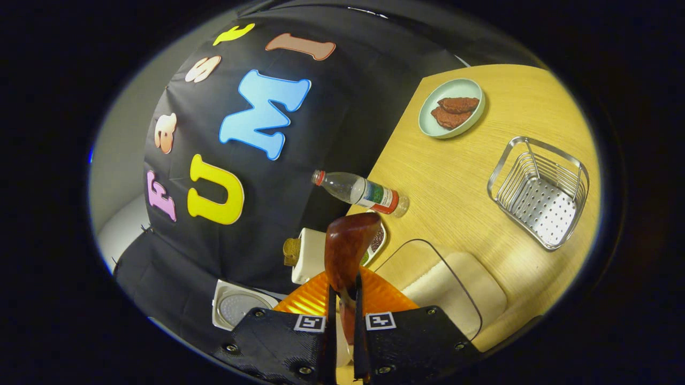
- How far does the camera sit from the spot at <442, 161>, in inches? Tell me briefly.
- Estimated at 11.8 inches.
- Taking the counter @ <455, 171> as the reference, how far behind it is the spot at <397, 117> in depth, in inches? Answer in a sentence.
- The spot at <397, 117> sits 11.5 inches further back.
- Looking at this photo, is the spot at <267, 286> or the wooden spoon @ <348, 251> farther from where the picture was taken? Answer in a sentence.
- I think the spot at <267, 286>.
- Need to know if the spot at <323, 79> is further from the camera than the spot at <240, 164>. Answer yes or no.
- no
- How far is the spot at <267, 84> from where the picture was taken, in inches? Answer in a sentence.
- I'd say 18.0 inches.
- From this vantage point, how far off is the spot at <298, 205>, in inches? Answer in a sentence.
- The spot at <298, 205> sits about 26.2 inches away.
